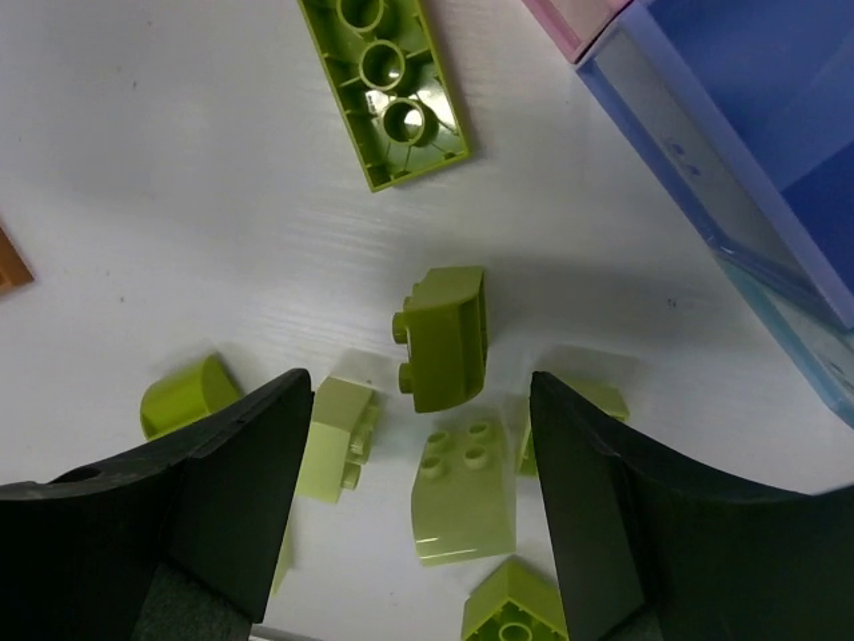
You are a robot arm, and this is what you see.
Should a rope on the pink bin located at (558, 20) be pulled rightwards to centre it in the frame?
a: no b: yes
a
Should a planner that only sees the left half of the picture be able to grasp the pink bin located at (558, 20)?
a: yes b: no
b
